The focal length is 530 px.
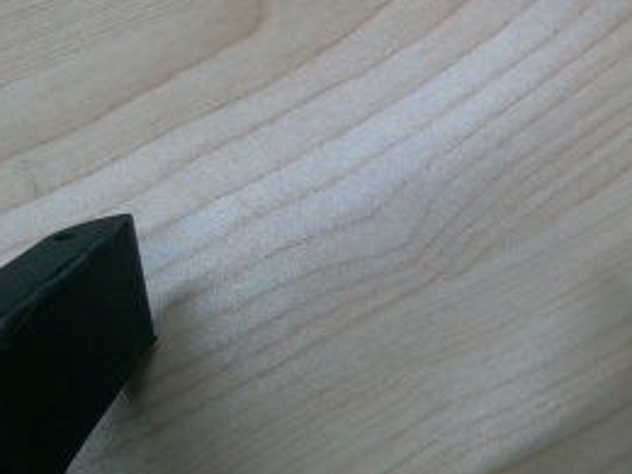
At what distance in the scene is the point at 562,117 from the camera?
113mm

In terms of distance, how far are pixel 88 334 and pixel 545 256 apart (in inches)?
3.21

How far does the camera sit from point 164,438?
0.313ft

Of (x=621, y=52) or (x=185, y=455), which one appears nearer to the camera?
(x=185, y=455)

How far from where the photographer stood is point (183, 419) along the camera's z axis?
0.096 m

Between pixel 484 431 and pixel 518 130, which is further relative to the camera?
pixel 518 130

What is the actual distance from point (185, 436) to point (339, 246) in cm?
4.5

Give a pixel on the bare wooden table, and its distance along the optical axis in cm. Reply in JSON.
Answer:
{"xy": [370, 110], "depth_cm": 11.7}

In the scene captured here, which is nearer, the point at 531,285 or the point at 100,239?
the point at 100,239

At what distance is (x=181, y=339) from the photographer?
10.2cm

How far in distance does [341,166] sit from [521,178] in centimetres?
3.8

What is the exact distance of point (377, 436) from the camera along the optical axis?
92 millimetres

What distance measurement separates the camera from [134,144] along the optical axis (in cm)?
11.8

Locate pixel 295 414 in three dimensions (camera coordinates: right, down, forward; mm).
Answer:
(-3, 32, 95)

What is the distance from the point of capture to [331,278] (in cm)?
10.4

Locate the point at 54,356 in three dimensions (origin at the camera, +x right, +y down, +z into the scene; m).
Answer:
(-0.031, 0.014, 0.066)

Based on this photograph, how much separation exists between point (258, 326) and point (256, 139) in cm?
4.1

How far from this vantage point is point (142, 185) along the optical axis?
114 millimetres
